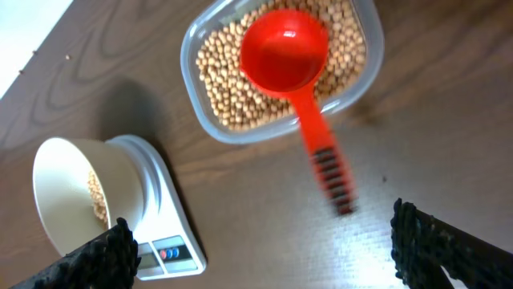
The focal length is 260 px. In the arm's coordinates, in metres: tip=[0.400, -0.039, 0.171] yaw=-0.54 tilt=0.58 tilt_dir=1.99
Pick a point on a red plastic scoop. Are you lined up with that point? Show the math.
Red plastic scoop: pixel (284, 49)
Going straight down, the gripper lands at: (342, 161)
Gap right in the image: about -0.040 m
Gap up in the image: about 0.097 m
Image right, in the arm's axes = (cos(yaw), sin(yaw)) = (cos(-0.54), sin(-0.54)) = (0.858, -0.514)
Image up, in the arm's axes = (-sin(yaw), cos(yaw)) = (0.514, 0.858)
Move = gap right * image right + gap up * image up = -0.040 * (0.858, -0.514) + 0.097 * (0.514, 0.858) = (0.016, 0.104) m
New position = tip + move = (0.400, -0.039) + (0.016, 0.104) = (0.416, 0.065) m
Length of the move = sqrt(0.016^2 + 0.104^2) = 0.105 m
Lined up (within 0.02 m)? 0.105 >= 0.02, so no
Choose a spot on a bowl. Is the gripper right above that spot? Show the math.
Bowl: pixel (68, 157)
Going straight down, the gripper lands at: (342, 161)
Gap right in the image: about -0.353 m
Gap up in the image: about -0.016 m
Image right, in the arm's axes = (cos(yaw), sin(yaw)) = (cos(-0.54), sin(-0.54)) = (0.858, -0.514)
Image up, in the arm's axes = (-sin(yaw), cos(yaw)) = (0.514, 0.858)
Move = gap right * image right + gap up * image up = -0.353 * (0.858, -0.514) + (-0.016) * (0.514, 0.858) = (-0.311, 0.168) m
New position = tip + move = (0.400, -0.039) + (-0.311, 0.168) = (0.089, 0.129) m
Length of the move = sqrt((-0.311)^2 + 0.168^2) = 0.353 m
Lined up (within 0.02 m)? 0.353 >= 0.02, so no
